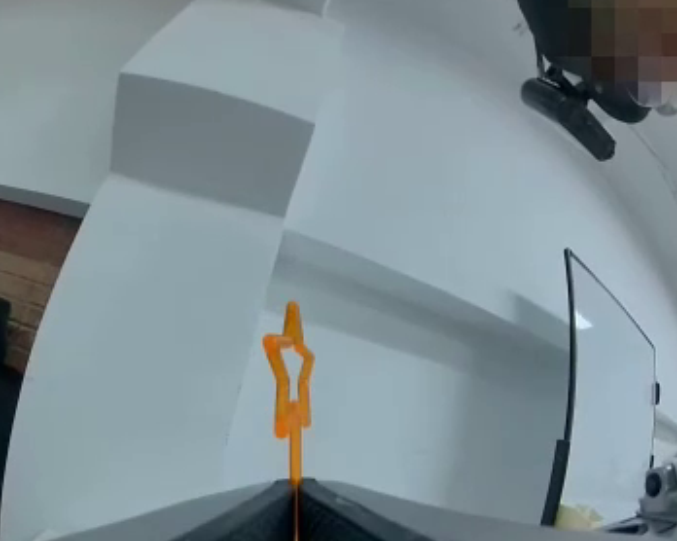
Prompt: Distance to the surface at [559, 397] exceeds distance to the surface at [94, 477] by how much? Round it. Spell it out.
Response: eighty centimetres

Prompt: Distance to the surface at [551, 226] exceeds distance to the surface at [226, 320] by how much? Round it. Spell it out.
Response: seventy centimetres

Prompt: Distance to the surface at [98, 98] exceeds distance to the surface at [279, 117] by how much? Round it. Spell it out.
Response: nine centimetres

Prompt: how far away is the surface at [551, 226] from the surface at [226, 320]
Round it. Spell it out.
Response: one hundred thirty-six centimetres

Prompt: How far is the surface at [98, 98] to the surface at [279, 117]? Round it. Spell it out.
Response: fifty-nine centimetres

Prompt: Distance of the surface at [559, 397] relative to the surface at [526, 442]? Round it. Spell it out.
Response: thirty-two centimetres

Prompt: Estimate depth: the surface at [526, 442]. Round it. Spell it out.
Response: ninety-four centimetres

